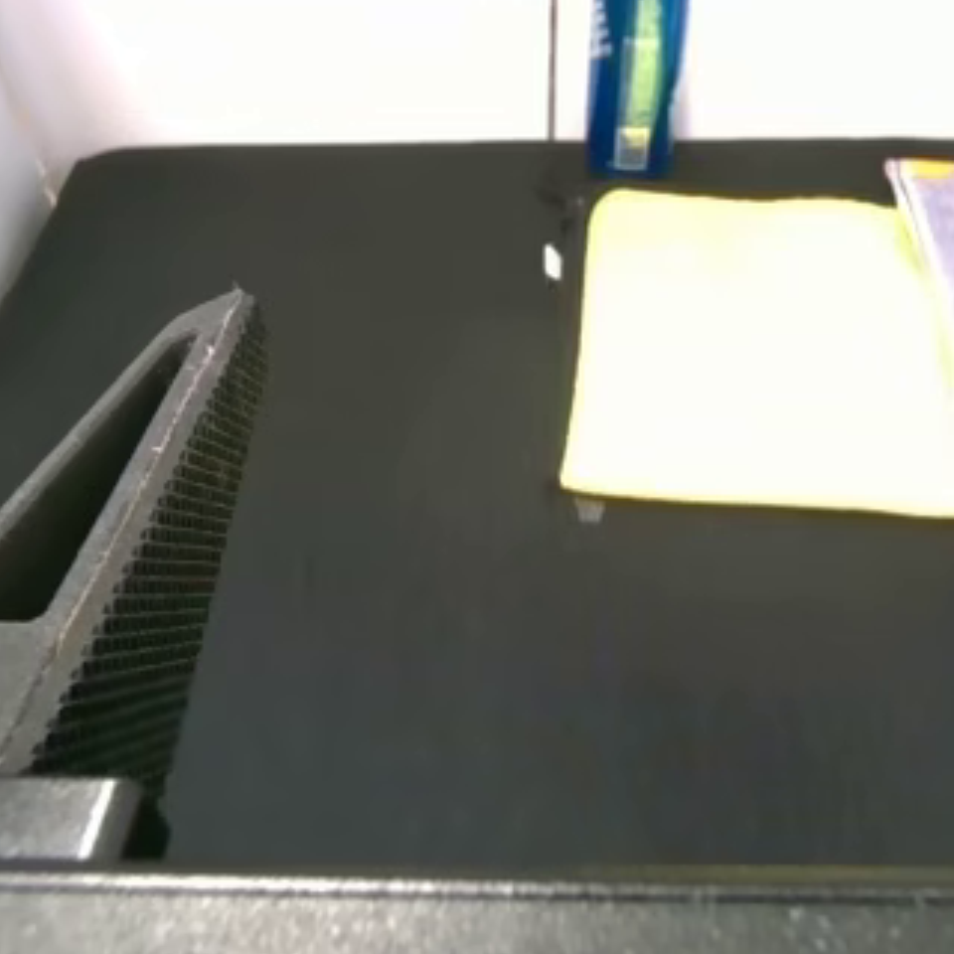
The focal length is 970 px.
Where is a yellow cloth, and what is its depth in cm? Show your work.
Pixel: (770, 397)
Edge pixels: (581, 339), (953, 362)
Size in pixels = √((953 − 581)² + (362 − 339)²) = 373 px
Physical size ≈ 22.8 cm
Depth = focal length × physical size ÷ size in pixels = 970 × 22.8 ÷ 373 = 59.3 cm
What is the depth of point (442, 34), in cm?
68.9
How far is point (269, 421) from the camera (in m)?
0.555
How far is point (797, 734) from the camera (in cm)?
41.1
